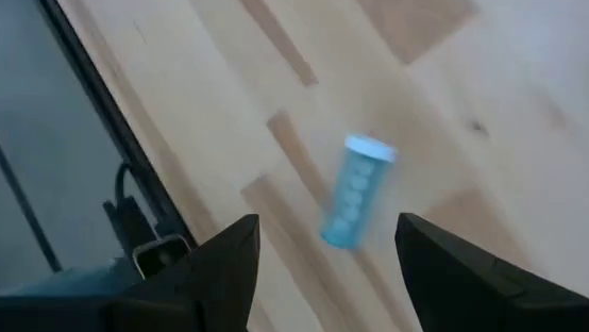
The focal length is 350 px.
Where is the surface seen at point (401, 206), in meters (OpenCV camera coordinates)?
(0.061, 0.023, 0.195)

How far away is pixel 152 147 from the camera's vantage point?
0.867 feet

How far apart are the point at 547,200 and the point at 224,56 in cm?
20.5

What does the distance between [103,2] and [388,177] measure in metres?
0.256

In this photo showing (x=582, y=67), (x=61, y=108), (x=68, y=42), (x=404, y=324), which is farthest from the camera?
(x=61, y=108)

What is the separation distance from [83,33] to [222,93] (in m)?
0.146

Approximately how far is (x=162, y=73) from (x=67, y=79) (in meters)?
1.505

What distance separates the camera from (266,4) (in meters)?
0.218

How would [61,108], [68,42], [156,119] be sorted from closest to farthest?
1. [156,119]
2. [68,42]
3. [61,108]

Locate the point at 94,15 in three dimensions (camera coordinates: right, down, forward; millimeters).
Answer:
(-161, -121, 277)

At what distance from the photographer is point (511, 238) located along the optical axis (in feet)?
0.573

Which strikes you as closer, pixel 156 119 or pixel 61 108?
pixel 156 119

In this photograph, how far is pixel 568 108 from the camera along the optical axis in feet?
0.529

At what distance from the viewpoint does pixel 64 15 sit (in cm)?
29.1

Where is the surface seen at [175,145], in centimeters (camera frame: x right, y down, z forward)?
(-8.7, -1.5, 25.5)

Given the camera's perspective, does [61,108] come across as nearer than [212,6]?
No

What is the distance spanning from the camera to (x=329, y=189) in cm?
21.1

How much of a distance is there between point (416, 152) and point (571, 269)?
0.306 ft

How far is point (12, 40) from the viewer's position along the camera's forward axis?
158.2 centimetres

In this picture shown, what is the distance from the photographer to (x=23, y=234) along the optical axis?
169.3cm

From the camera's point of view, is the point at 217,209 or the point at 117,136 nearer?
the point at 217,209

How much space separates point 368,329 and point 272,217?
9.1 centimetres

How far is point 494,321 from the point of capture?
61 mm
